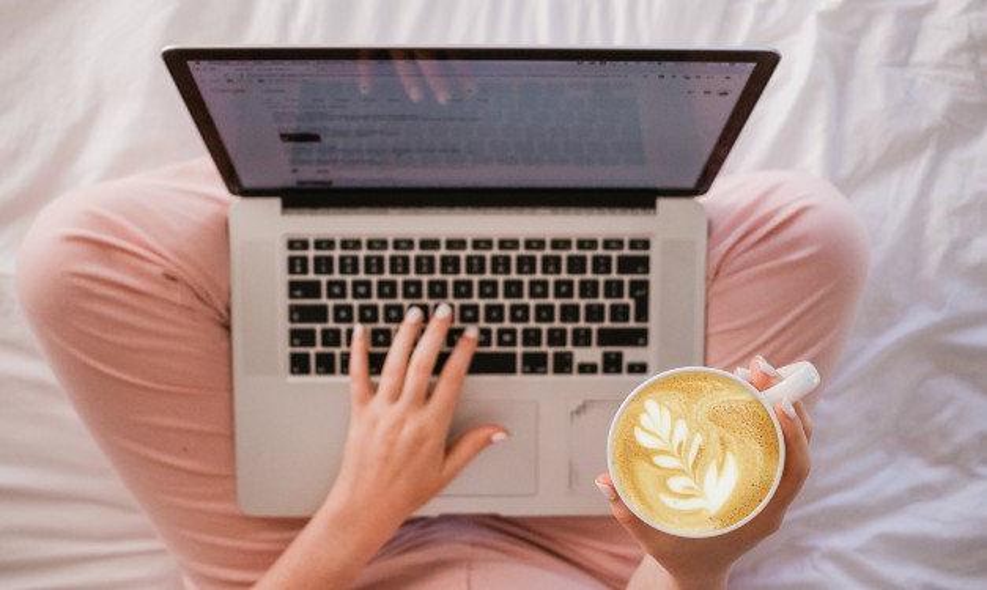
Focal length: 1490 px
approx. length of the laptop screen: 37.7 cm
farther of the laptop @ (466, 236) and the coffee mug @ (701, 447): the laptop
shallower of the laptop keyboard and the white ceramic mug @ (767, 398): the white ceramic mug
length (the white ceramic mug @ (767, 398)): 13.4 cm
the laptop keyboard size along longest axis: 26.2 cm
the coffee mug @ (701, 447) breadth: 9.9 cm
